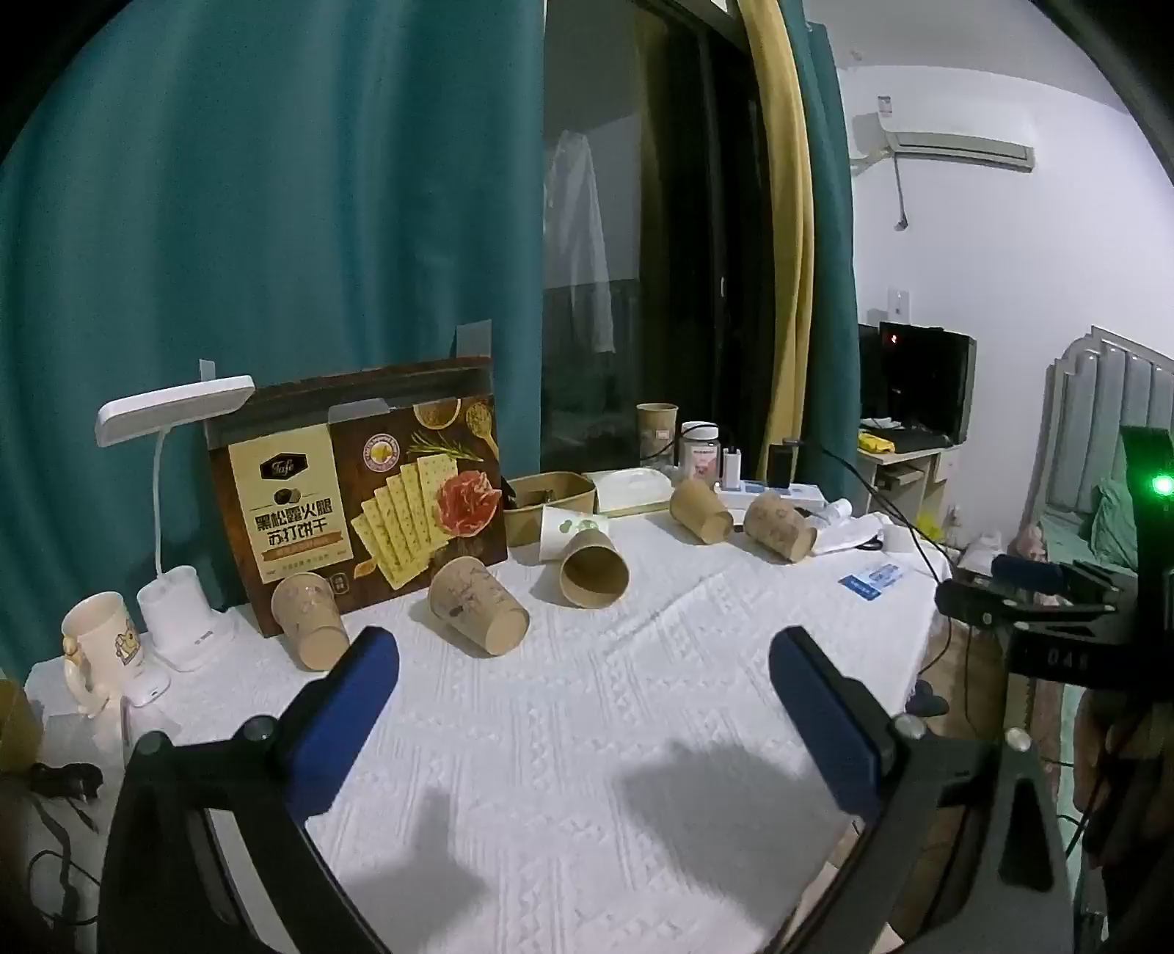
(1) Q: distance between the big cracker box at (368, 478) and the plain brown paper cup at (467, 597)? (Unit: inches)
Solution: roughly 6.6 in
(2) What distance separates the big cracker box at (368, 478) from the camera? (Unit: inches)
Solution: roughly 17.2 in
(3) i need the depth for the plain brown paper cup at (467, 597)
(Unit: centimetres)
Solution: roughly 39.9 cm
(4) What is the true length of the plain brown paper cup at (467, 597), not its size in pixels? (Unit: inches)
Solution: roughly 4.1 in
